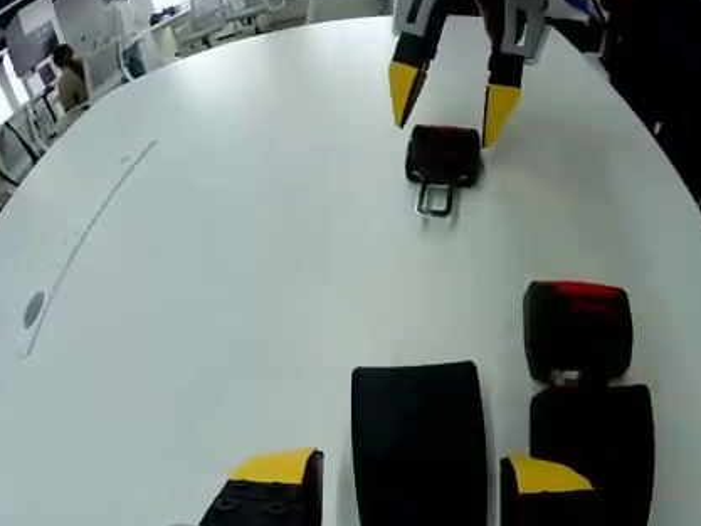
What is the distance between the camera and the point at (582, 194), in centimetres? Use a full sentence.
Answer:
The camera sees the point at (582, 194) at a depth of 20.9 centimetres.
Let me know the depth of the point at (357, 231). Use centimetres. Use a full sentence.
Answer:
Relative to the camera, the point at (357, 231) sits at a depth of 21.7 centimetres.
Estimate the distance that separates the point at (685, 402) and the point at (582, 194). Use centimetres. Use a full sentence.
Answer:
As the crow flies, the point at (685, 402) to the point at (582, 194) is 15.7 centimetres.
Of the two, the point at (540, 96) and the point at (252, 343), which is closest to the camera? Use a full sentence.
Answer:
Comparing the point at (540, 96) and the point at (252, 343), the smaller distance from the camera belongs to the point at (252, 343).
Which of these two is further from the camera: the point at (518, 399), the point at (493, 252)? Use a full sentence.
Answer:
In this photo, of the point at (518, 399) and the point at (493, 252), the more distant one is the point at (493, 252).
I'd like the distance from the camera to the point at (685, 402). Use centimetres. Use a full sentence.
Answer:
The estimated depth of the point at (685, 402) from the camera is 11.3 centimetres.
From the point at (540, 96), how far is the point at (493, 252), in centimetres? Use a full sentence.
Answer:
The vector from the point at (540, 96) to the point at (493, 252) has a length of 23.0 centimetres.
